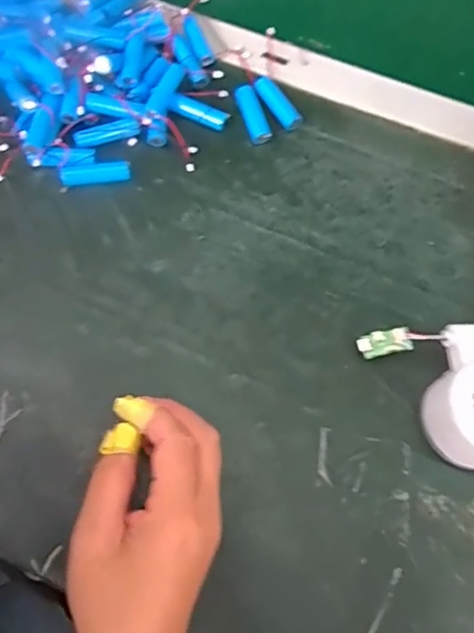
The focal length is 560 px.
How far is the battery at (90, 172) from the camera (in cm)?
43.3
